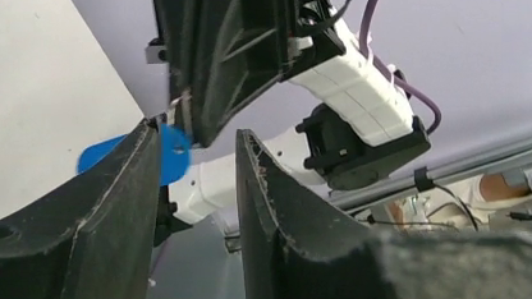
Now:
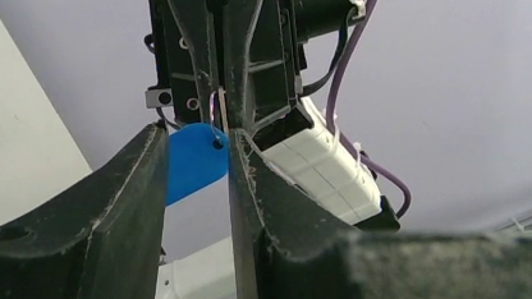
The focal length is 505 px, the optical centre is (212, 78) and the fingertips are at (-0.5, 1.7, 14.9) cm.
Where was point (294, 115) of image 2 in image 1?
[323, 43]
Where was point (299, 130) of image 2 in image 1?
[330, 58]
